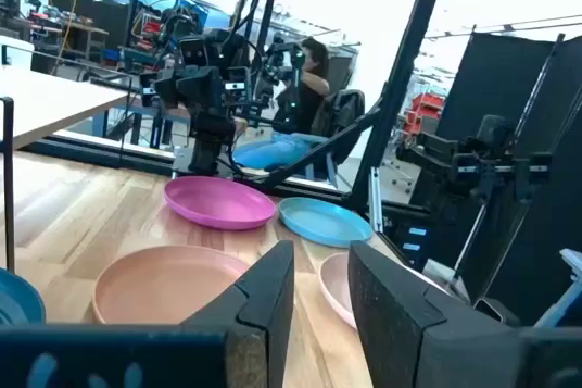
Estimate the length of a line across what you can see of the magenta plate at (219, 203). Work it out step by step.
True span ≈ 19.0 cm
Edges: (165, 193), (274, 213)
Span in the image = √((274 − 165)² + (213 − 193)²) = 111 px
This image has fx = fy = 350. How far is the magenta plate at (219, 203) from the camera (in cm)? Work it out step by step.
Depth = focal length × true span ÷ span in the image = 350 × 19.0 ÷ 111 = 59.9 cm
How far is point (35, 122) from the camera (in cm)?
34.2
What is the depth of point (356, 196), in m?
0.828
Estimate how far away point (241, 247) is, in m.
0.531
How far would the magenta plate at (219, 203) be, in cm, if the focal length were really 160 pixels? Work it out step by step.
Depth = focal length × true span ÷ span in the image = 160 × 19.0 ÷ 111 = 27.4 cm
